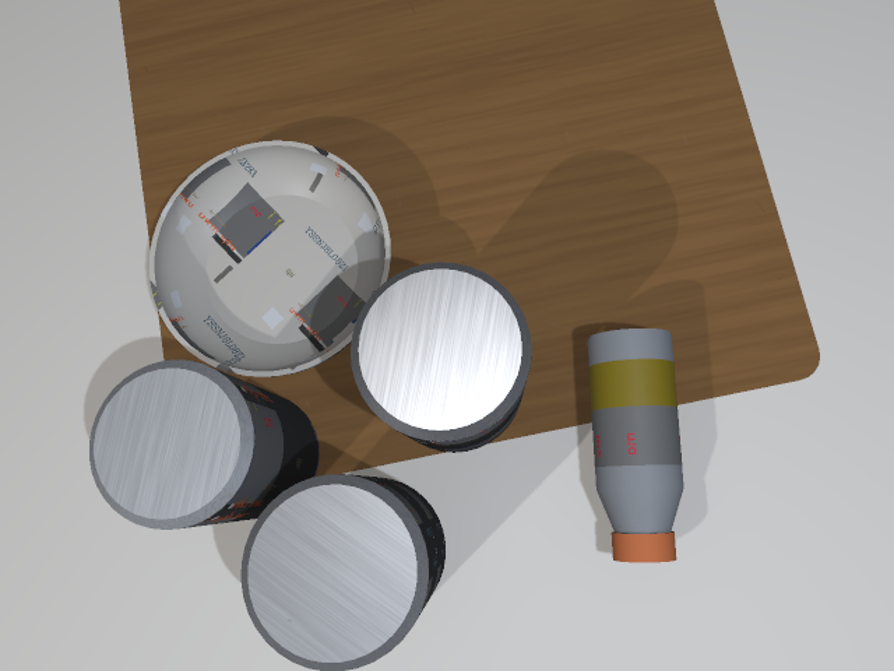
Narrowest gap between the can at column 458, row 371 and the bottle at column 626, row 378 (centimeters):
3
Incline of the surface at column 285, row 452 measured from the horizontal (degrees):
90
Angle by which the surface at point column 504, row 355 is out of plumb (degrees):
90
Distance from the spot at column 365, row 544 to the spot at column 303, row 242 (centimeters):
19
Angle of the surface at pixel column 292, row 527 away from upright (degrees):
90
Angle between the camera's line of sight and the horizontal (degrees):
78
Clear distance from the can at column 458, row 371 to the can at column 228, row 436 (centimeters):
4
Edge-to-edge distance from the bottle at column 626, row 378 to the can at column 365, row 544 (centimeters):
8
